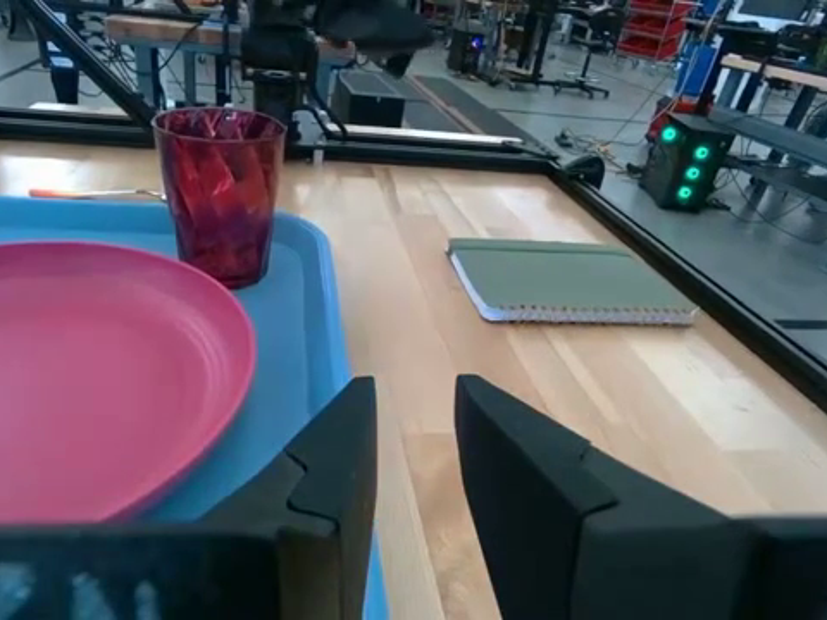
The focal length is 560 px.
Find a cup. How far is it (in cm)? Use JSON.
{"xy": [219, 190], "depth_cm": 36.7}
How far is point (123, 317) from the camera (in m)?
0.354
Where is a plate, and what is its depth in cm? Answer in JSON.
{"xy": [7, 372], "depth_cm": 30.2}
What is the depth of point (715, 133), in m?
3.116
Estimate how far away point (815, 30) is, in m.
3.121
